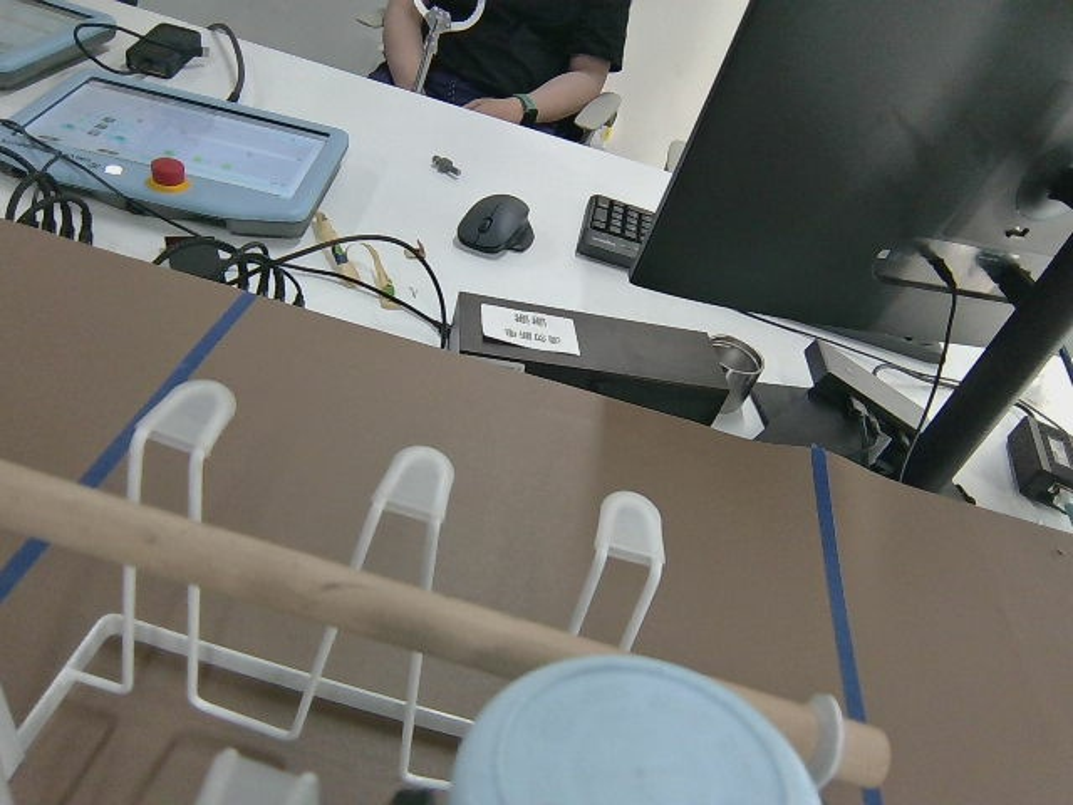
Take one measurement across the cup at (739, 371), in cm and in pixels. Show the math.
True size ≈ 6.0 cm
Edge pixels: (735, 340), (743, 401)
Apparent size = √((743 − 735)² + (401 − 340)²) = 62 px
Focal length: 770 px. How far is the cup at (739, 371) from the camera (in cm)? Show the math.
Depth = focal length × true size / apparent size = 770 × 6.0 / 62 = 74.5 cm
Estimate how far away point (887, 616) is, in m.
0.444
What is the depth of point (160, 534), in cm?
16.7
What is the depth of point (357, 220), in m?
0.813
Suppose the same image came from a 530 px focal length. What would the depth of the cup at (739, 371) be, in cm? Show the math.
Depth = focal length × true size / apparent size = 530 × 6.0 / 62 = 51.3 cm
